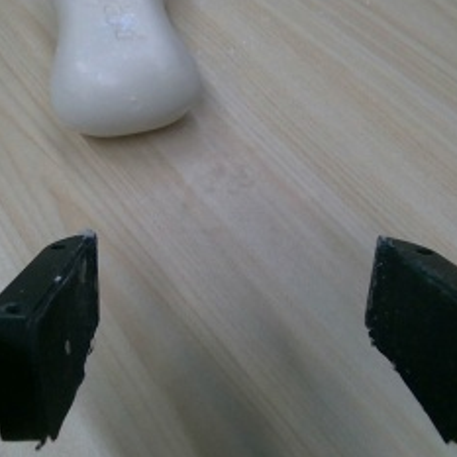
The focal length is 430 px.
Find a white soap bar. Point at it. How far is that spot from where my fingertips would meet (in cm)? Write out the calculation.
Where the fingertips would meet: at (225, 254), depth ≈ 11.2 cm
White soap bar: at (124, 77), depth ≈ 13.6 cm
Forward = object depth − fingertip depth = 13.6 − 11.2 = 2.4 cm
Right of the fingertips ≈ -3.0 cm
Down from the fingertips ≈ -5.5 cm
Distance = √(forward² + right² + down²) = √(2.4² + (-3.0)² + (-5.5)²) = 6.7 cm
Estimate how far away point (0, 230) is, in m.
0.15
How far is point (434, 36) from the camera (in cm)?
18.3
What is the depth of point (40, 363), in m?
0.07
